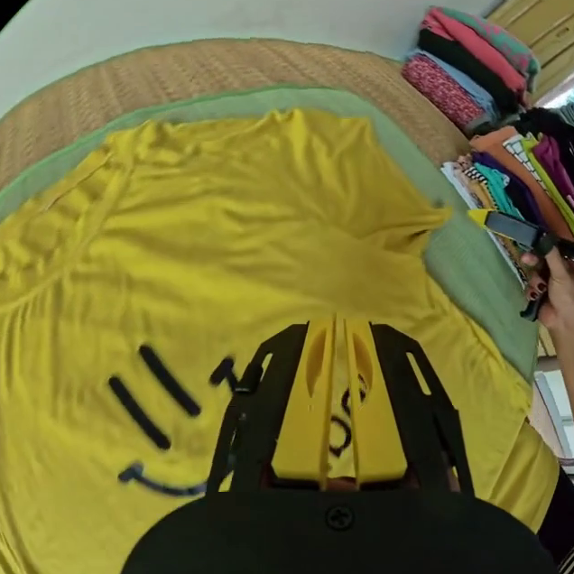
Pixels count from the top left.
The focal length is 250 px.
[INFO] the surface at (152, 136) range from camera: 227 mm.
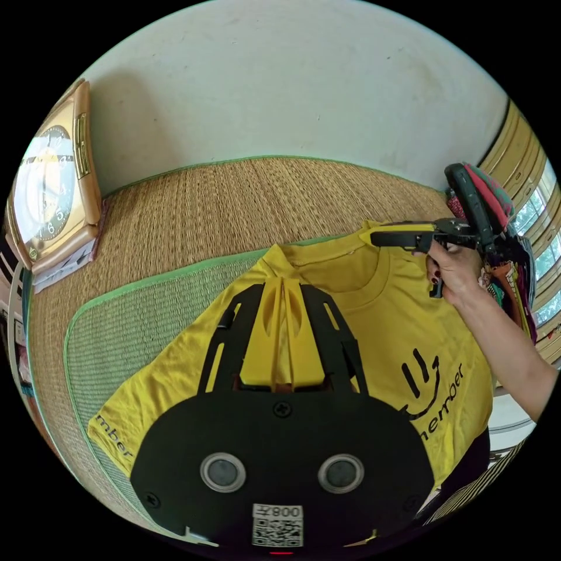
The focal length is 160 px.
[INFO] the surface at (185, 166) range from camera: 276 mm.
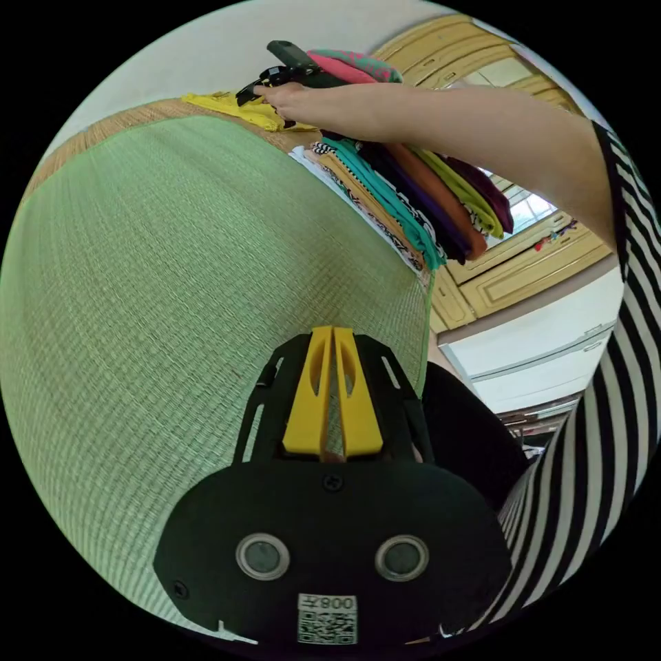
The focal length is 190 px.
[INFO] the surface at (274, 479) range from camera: 47 mm.
